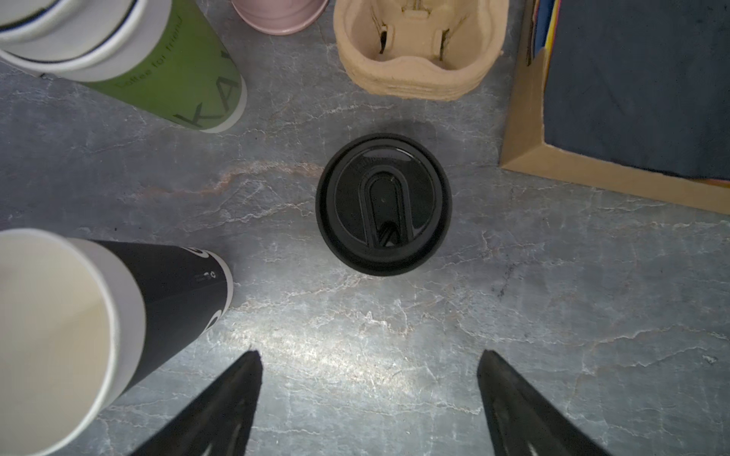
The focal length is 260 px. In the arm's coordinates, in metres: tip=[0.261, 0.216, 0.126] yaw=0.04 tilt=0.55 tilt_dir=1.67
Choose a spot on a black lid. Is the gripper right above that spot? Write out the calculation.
Black lid: at (383, 192)
Where the gripper would land: (372, 301)
Gap right in the picture ≈ 0.007 m
Gap up in the picture ≈ 0.073 m
Picture right, in the arm's axes = (cos(yaw), sin(yaw)) = (cos(0.04), sin(0.04)) = (0.999, 0.040)
Picture up, in the arm's axes = (-sin(yaw), cos(yaw)) = (-0.040, 0.999)
Move = gap right × picture right + gap up × picture up = 0.007 × (0.999, 0.040) + 0.073 × (-0.040, 0.999) = (0.004, 0.073) m
New position = tip + move = (0.261, 0.216) + (0.004, 0.073) = (0.265, 0.289) m
Distance to move = √(0.004² + 0.073²) = 0.073 m
Lined up (within 0.02 m)? 0.073 ≥ 0.02, so no
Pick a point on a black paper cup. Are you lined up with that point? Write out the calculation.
Black paper cup: at (105, 306)
Where the gripper would land: (372, 301)
Gap right in the picture ≈ -0.107 m
Gap up in the picture ≈ 0.018 m
Picture right, in the arm's axes = (cos(yaw), sin(yaw)) = (cos(0.04), sin(0.04)) = (0.999, 0.040)
Picture up, in the arm's axes = (-sin(yaw), cos(yaw)) = (-0.040, 0.999)
Move = gap right × picture right + gap up × picture up = -0.107 × (0.999, 0.040) + 0.018 × (-0.040, 0.999) = (-0.108, 0.014) m
New position = tip + move = (0.261, 0.216) + (-0.108, 0.014) = (0.153, 0.230) m
Distance to move = √((-0.108)² + 0.014²) = 0.109 m
Lined up (within 0.02 m)? 0.109 ≥ 0.02, so no
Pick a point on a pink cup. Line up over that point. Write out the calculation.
Pink cup: at (272, 16)
Where the gripper would land: (372, 301)
Gap right in the picture ≈ -0.083 m
Gap up in the picture ≈ 0.211 m
Picture right, in the arm's axes = (cos(yaw), sin(yaw)) = (cos(0.04), sin(0.04)) = (0.999, 0.040)
Picture up, in the arm's axes = (-sin(yaw), cos(yaw)) = (-0.040, 0.999)
Move = gap right × picture right + gap up × picture up = -0.083 × (0.999, 0.040) + 0.211 × (-0.040, 0.999) = (-0.091, 0.207) m
New position = tip + move = (0.261, 0.216) + (-0.091, 0.207) = (0.170, 0.423) m
Distance to move = √((-0.091)² + 0.207²) = 0.226 m
Already lined up (within 0.02 m)? 0.226 ≥ 0.02, so no
